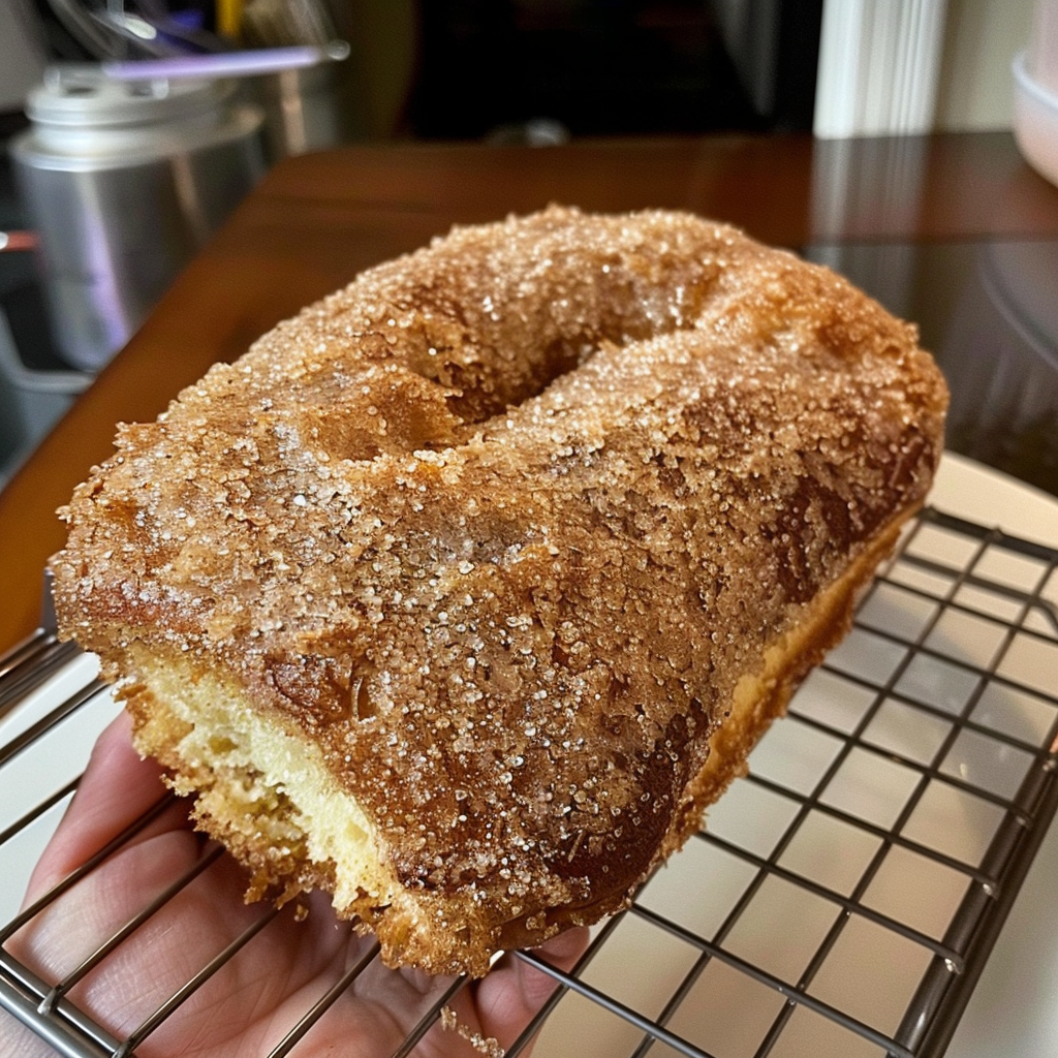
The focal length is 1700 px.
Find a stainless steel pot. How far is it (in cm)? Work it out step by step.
Pixel: (127, 193)
Edges: (59, 346), (176, 82)
Size in the image = sqrt((176 - 59)^2 + (346 - 82)^2) = 289 px
Real size ≈ 20.0 cm
Distance from the camera = focal length * real size / size in the image = 1700 * 20.0 / 289 = 117.6 cm
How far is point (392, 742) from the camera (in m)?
0.455
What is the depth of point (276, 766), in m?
0.484
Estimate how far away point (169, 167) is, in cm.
117.6
